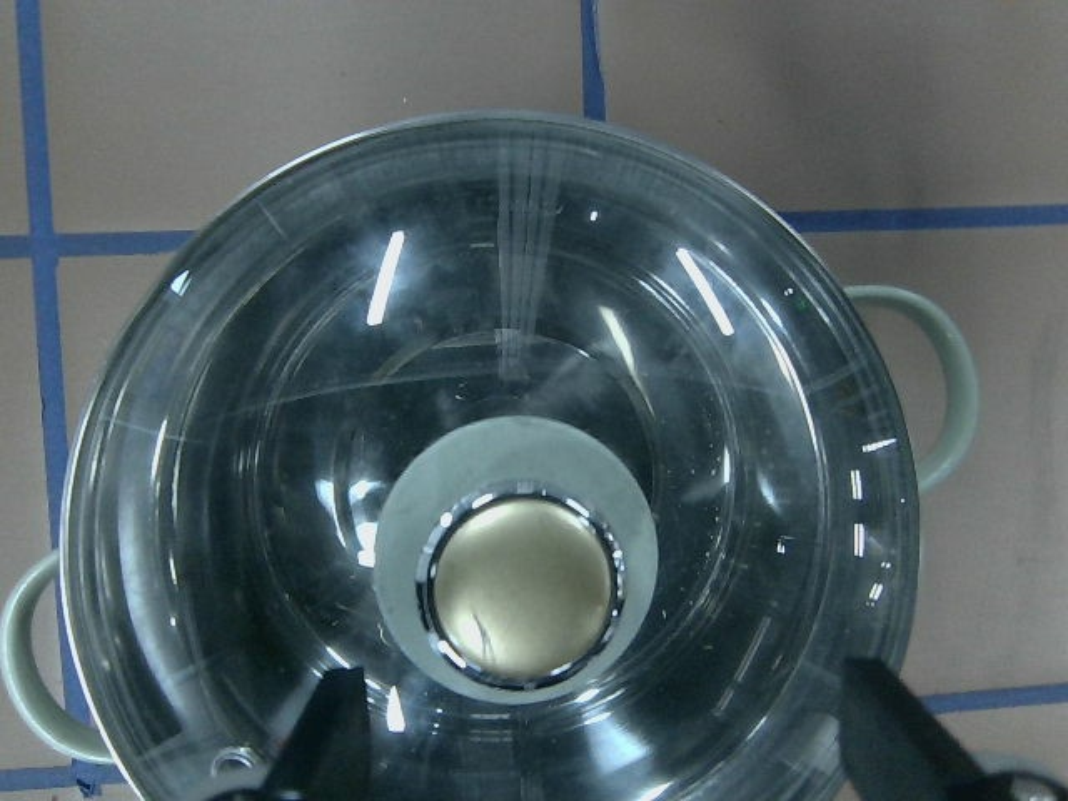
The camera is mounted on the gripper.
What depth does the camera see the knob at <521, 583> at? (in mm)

160 millimetres

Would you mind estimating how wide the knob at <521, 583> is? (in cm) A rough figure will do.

4 centimetres

